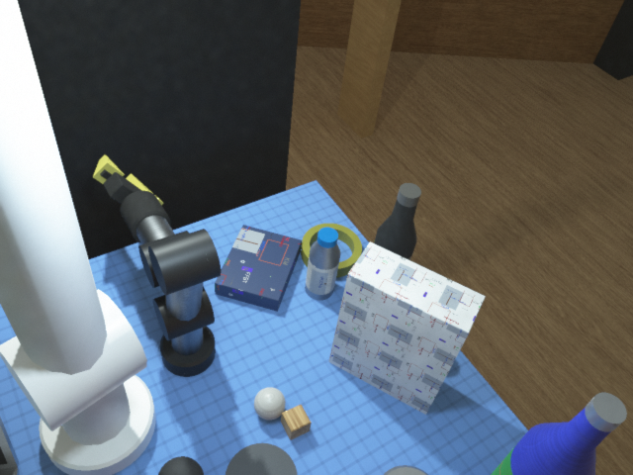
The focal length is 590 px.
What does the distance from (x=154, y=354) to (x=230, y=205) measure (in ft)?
1.504

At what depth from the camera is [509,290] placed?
2.175m

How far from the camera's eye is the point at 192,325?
0.763 meters

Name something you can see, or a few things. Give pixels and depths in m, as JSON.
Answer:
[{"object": "box", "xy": [402, 326], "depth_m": 0.733}, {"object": "ball", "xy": [269, 403], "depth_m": 0.781}, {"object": "cube", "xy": [295, 422], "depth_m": 0.780}, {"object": "bottle", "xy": [322, 265], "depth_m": 0.886}]

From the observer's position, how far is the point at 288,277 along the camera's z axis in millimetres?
947

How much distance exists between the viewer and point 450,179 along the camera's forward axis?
2556 millimetres

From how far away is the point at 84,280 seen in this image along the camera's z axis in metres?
0.531

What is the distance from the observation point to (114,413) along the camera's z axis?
0.705 m

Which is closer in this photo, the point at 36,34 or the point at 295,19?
the point at 36,34

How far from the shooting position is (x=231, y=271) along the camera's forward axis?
93.5cm

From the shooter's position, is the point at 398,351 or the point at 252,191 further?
the point at 252,191

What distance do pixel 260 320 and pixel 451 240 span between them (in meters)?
1.531

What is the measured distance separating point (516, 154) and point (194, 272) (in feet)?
7.742

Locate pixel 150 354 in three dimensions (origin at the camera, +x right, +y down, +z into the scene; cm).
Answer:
(-24.0, 16.9, 85.7)

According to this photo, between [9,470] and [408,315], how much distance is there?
521mm

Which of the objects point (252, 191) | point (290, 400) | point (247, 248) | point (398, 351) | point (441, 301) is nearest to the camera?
point (441, 301)

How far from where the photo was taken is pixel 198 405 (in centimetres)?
81.3

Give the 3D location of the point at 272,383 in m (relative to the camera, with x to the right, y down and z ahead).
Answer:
(-0.063, 0.208, 0.846)
